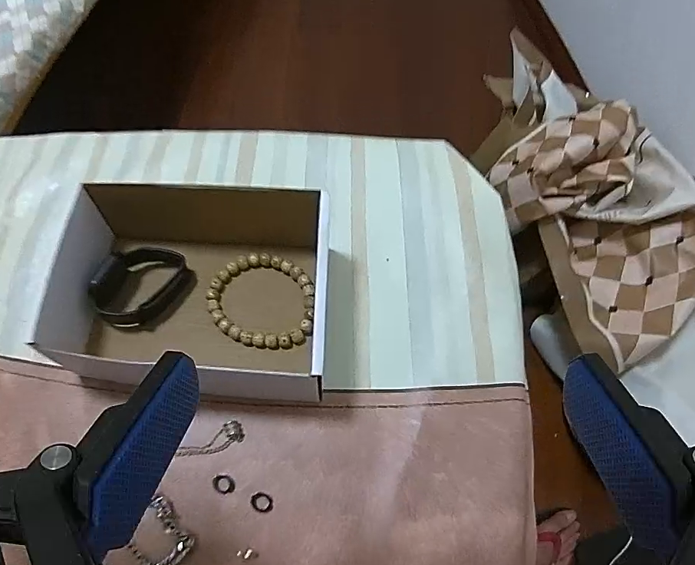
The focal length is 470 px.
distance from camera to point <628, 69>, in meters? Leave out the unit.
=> 0.801
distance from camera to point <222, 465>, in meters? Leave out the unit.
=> 0.276
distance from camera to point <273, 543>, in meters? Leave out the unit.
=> 0.256
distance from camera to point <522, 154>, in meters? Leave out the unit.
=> 0.673
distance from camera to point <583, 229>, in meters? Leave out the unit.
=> 0.680
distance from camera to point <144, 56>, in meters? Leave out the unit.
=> 1.065
